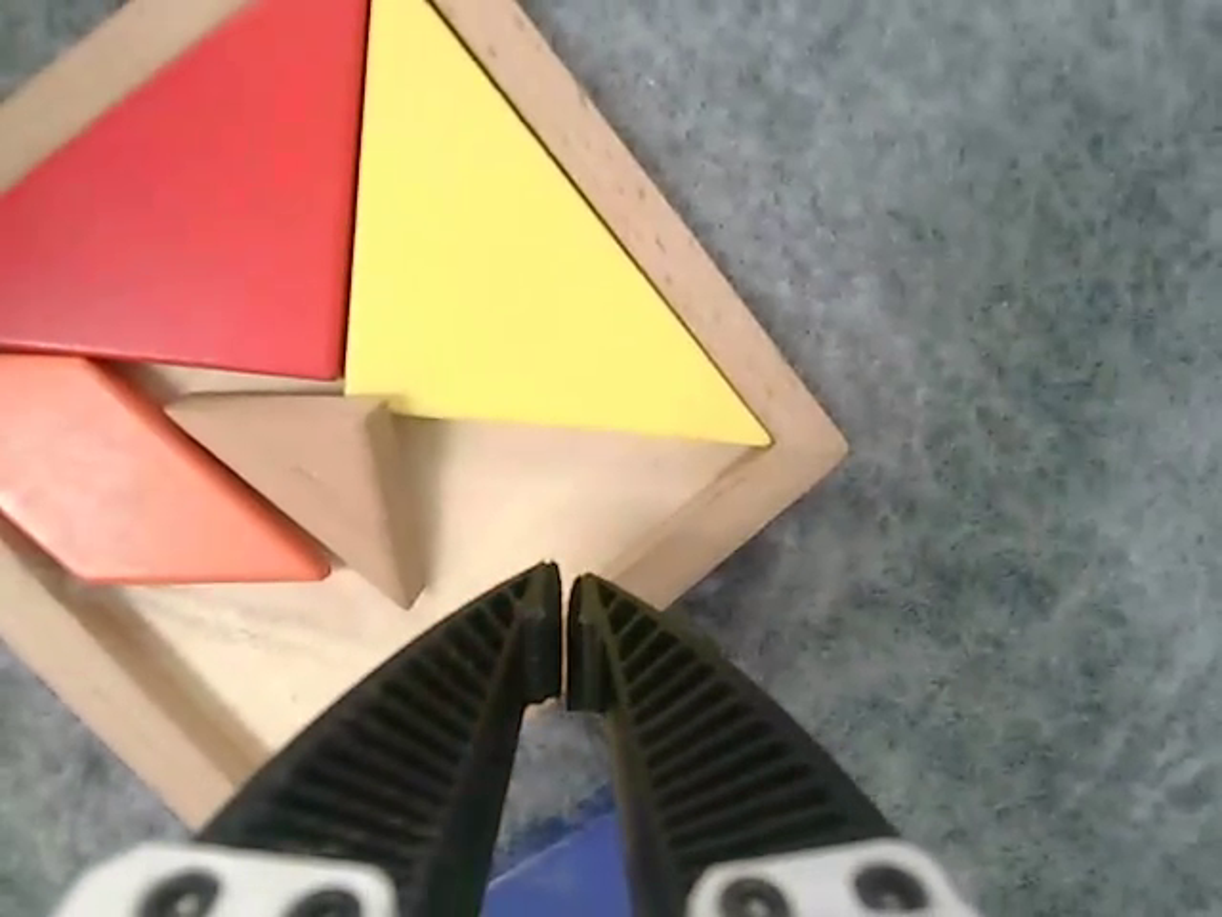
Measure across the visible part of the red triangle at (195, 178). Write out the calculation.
Physical size ≈ 4.6 cm
Endpoints: (39, 168), (353, 190)
Size in the image = sqrt((353 - 39)^2 + (190 - 168)^2) = 315 px
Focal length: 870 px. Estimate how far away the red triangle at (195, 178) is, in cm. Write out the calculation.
Depth = focal length * physical size / size in the image = 870 * 4.6 / 315 = 12.7 cm
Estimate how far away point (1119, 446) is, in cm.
16.2
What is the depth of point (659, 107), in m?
0.147
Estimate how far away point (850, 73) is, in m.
0.151
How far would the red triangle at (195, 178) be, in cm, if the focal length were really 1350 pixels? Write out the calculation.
Depth = focal length * physical size / size in the image = 1350 * 4.6 / 315 = 19.7 cm
